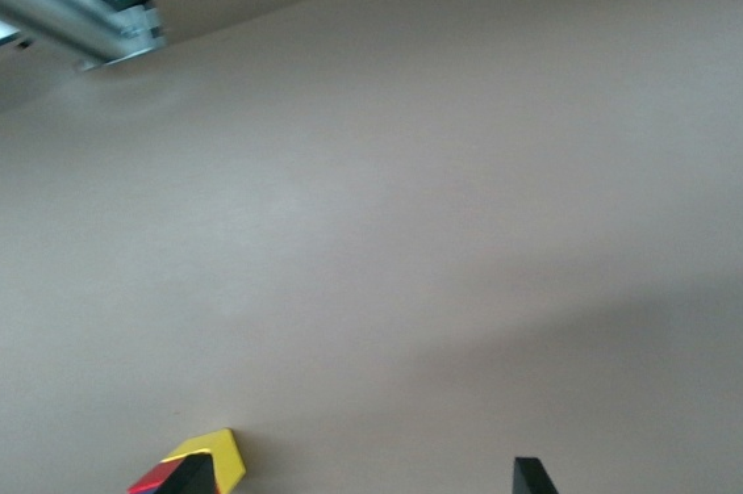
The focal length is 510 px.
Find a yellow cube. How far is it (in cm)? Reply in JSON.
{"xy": [229, 468], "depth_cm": 48.5}
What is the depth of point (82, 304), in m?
0.507
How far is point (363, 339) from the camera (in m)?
0.489
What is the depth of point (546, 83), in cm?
44.7
